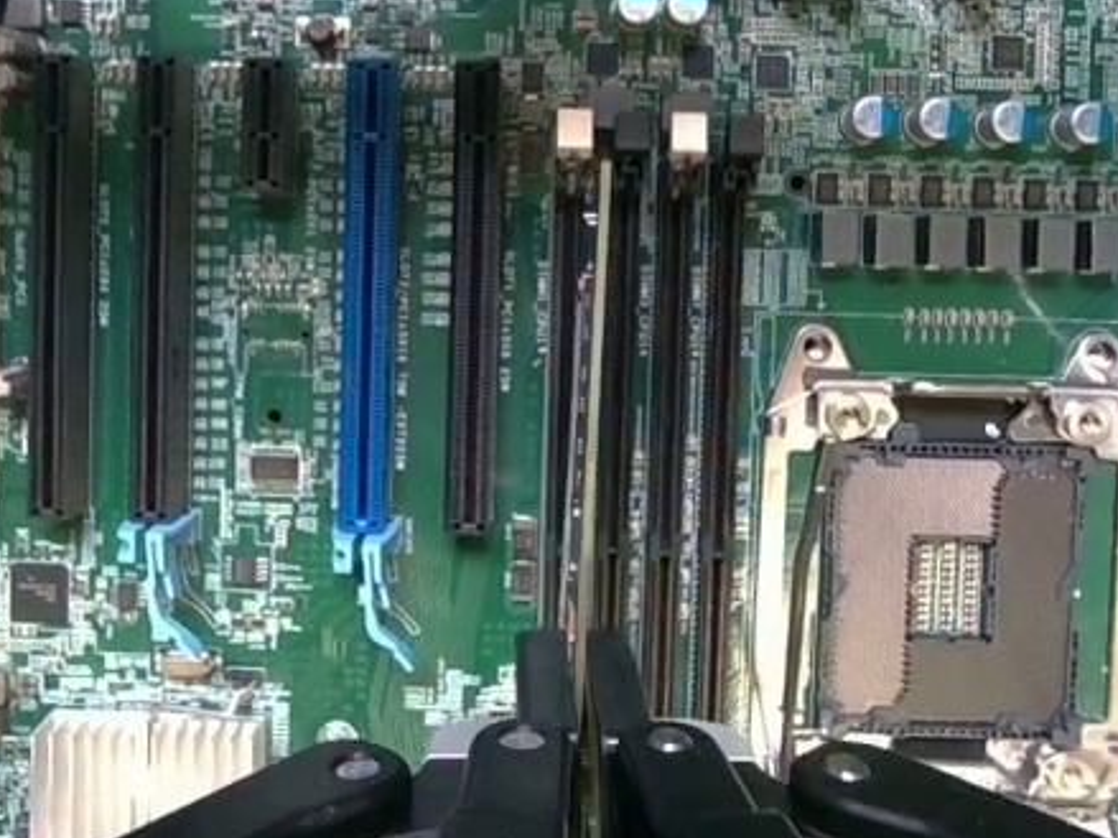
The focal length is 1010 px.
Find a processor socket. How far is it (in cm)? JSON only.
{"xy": [948, 584], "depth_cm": 19.8}
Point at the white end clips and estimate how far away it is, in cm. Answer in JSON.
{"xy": [574, 133], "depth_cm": 18.0}
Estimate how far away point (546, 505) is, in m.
0.200
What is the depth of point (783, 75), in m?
0.197
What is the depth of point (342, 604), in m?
0.202
